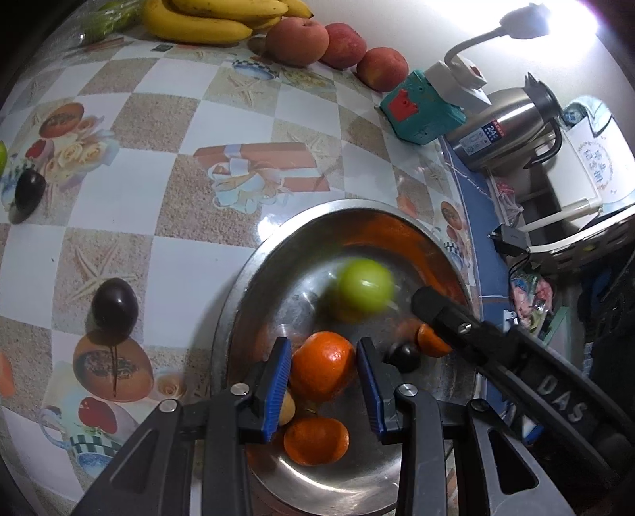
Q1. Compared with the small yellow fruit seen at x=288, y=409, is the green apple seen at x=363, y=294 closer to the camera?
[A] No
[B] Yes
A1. A

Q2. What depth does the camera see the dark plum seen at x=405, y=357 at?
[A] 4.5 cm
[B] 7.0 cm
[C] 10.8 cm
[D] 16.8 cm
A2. D

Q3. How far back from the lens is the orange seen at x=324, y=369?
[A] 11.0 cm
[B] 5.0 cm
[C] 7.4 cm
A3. A

